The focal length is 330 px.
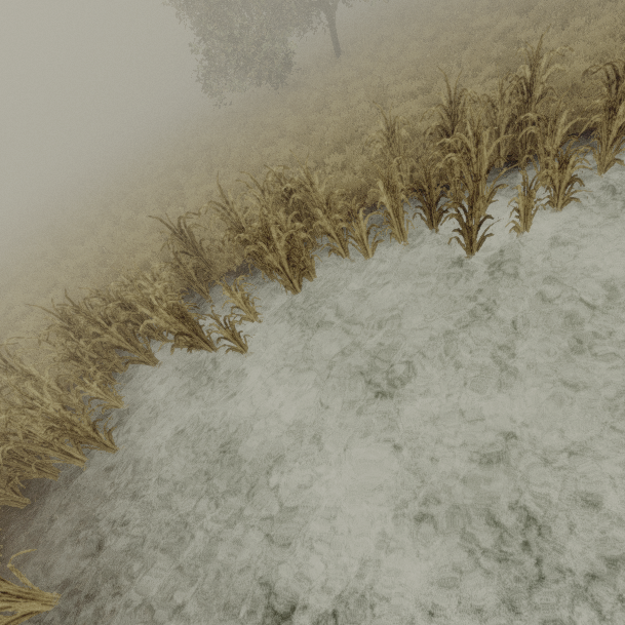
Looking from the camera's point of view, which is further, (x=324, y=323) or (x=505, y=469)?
(x=324, y=323)

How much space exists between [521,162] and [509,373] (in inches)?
150

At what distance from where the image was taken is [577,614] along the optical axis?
2.62m

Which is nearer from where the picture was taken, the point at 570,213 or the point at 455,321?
the point at 455,321

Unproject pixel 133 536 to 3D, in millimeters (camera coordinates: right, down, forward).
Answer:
(-2445, 3069, 4498)

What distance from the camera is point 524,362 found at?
4.08 metres

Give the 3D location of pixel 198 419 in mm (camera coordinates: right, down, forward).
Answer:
(-1904, 1790, 5496)

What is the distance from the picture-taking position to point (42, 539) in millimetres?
5017

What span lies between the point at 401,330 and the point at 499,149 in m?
4.26

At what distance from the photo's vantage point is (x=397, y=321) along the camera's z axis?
5243 millimetres

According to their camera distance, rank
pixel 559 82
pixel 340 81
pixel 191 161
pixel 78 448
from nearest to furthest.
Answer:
1. pixel 78 448
2. pixel 559 82
3. pixel 340 81
4. pixel 191 161

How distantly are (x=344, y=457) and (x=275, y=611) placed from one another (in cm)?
166

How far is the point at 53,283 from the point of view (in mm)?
12468

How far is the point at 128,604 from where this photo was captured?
3.90 meters

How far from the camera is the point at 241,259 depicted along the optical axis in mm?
8335

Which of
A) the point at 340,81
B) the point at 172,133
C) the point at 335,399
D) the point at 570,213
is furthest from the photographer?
the point at 172,133

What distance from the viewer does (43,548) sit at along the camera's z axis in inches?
193

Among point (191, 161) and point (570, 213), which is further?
point (191, 161)

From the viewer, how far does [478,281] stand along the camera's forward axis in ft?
16.8

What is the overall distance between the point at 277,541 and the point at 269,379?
7.56ft

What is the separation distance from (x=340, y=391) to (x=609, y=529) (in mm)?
3023

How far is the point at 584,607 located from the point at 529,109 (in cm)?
655

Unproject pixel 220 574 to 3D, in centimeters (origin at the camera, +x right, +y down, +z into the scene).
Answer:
(-106, 301, 377)
